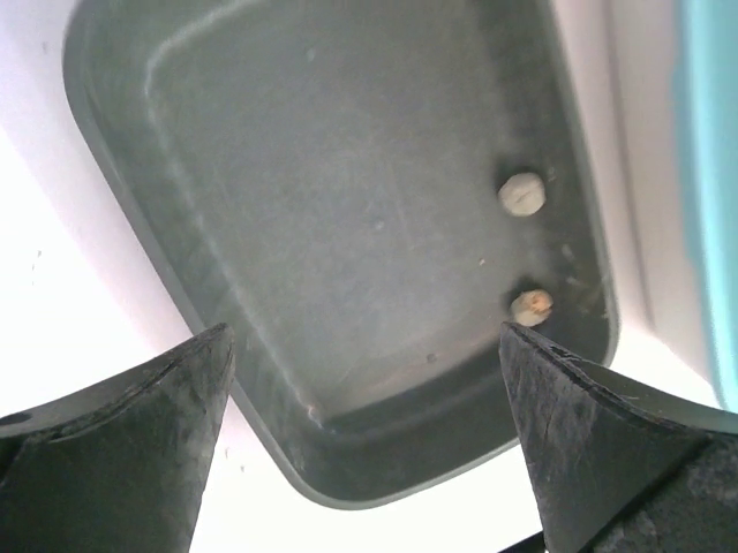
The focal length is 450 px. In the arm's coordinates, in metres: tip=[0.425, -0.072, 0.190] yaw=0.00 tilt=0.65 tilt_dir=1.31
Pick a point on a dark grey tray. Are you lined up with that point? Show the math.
Dark grey tray: at (306, 158)
Spot straight below the gripper: (320, 243)
Gap right in the image ≈ -0.008 m
Gap up in the image ≈ 0.058 m
Image right, in the arm's axes = (cos(yaw), sin(yaw)) = (cos(0.00), sin(0.00)) = (1.000, 0.000)
Image up, in the arm's axes = (-sin(yaw), cos(yaw)) = (0.000, 1.000)
Move = gap right × image right + gap up × image up = -0.008 × (1.000, 0.000) + 0.058 × (0.000, 1.000) = (-0.008, 0.058) m
Target = tip + move = (0.425, -0.072) + (-0.008, 0.058) = (0.417, -0.014) m
Distance to move = √((-0.008)² + 0.058²) = 0.059 m
Lined up (within 0.02 m)? 0.059 ≥ 0.02, so no
